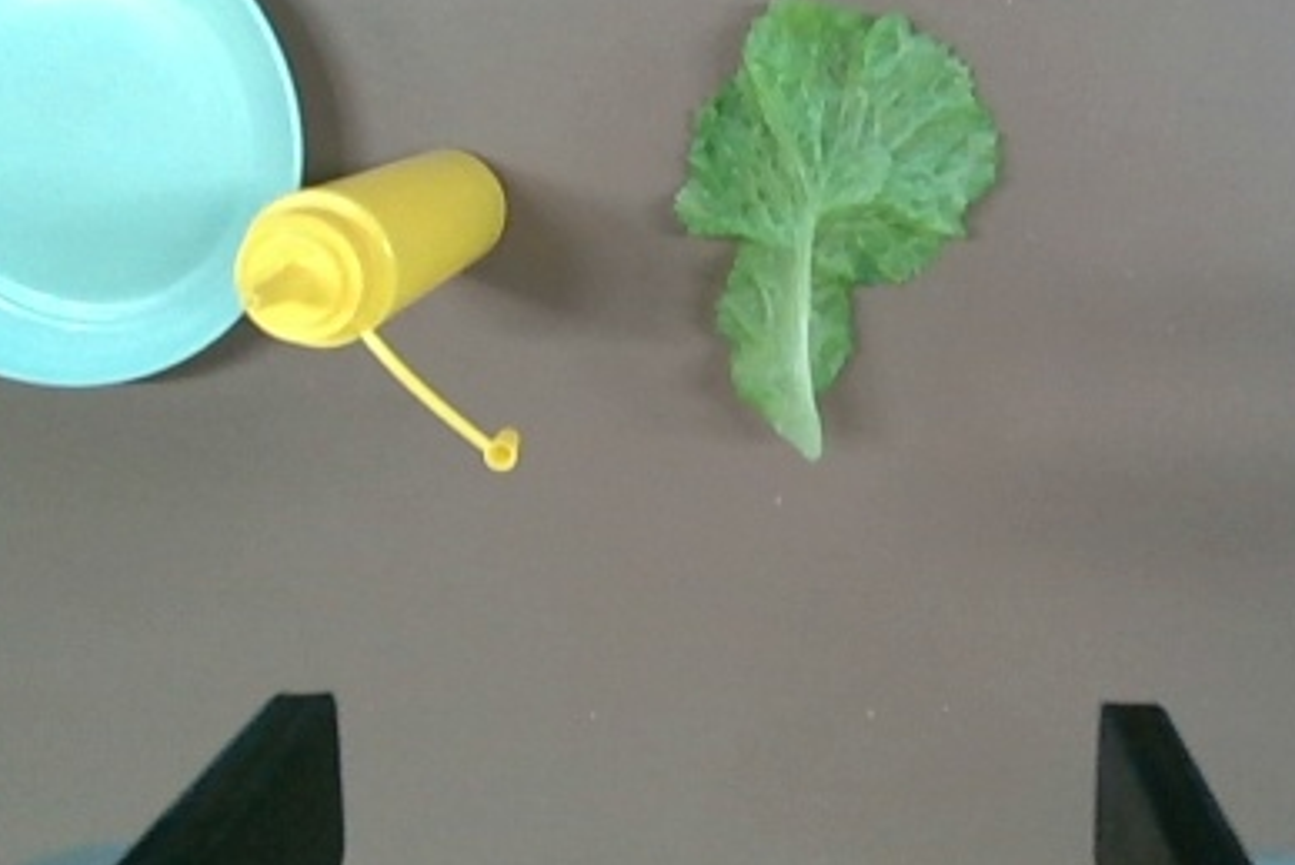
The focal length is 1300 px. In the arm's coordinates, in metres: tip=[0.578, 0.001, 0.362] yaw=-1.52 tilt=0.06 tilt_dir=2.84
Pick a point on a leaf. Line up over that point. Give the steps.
Leaf: pixel (849, 148)
Spot straight below the gripper: (795, 271)
Error right in the picture ≈ 0.020 m
Error up in the picture ≈ 0.046 m
Picture right, in the arm's axes = (cos(yaw), sin(yaw)) = (cos(-1.52), sin(-1.52)) = (0.051, -0.999)
Picture up, in the arm's axes = (-sin(yaw), cos(yaw)) = (0.999, 0.051)
Move = error right × picture right + error up × picture up = 0.020 × (0.051, -0.999) + 0.046 × (0.999, 0.051) = (0.047, -0.018) m
Target = tip + move = (0.578, 0.001) + (0.047, -0.018) = (0.625, -0.017) m
Distance to move = √(0.047² + (-0.018)²) = 0.050 m
Already lined up (within 0.02 m)? 0.050 ≥ 0.02, so no
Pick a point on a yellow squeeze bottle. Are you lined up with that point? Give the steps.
Yellow squeeze bottle: pixel (365, 242)
Spot straight below the gripper: (795, 271)
Error right in the picture ≈ -0.124 m
Error up in the picture ≈ 0.030 m
Picture right, in the arm's axes = (cos(yaw), sin(yaw)) = (cos(-1.52), sin(-1.52)) = (0.051, -0.999)
Picture up, in the arm's axes = (-sin(yaw), cos(yaw)) = (0.999, 0.051)
Move = error right × picture right + error up × picture up = -0.124 × (0.051, -0.999) + 0.030 × (0.999, 0.051) = (0.024, 0.125) m
Target = tip + move = (0.578, 0.001) + (0.024, 0.125) = (0.602, 0.126) m
Distance to move = √(0.024² + 0.125²) = 0.127 m
Lined up (within 0.02 m)? 0.127 ≥ 0.02, so no
